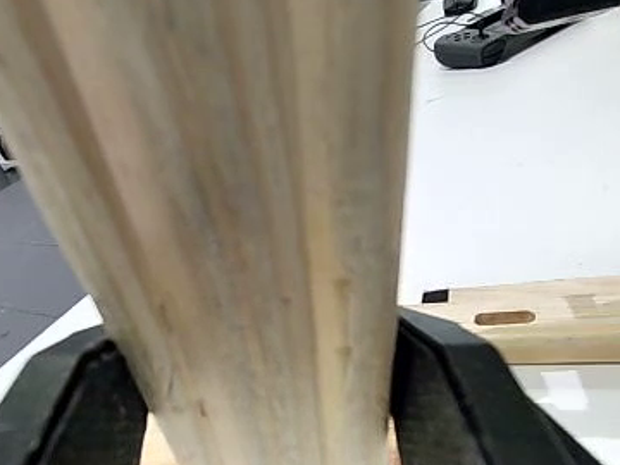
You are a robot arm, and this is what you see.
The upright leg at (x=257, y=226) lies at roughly 2.5 inches from the camera.
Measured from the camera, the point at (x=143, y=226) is 2.5 inches away.
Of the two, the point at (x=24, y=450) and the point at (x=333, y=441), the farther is the point at (x=333, y=441).
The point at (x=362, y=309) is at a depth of 2.7 inches.
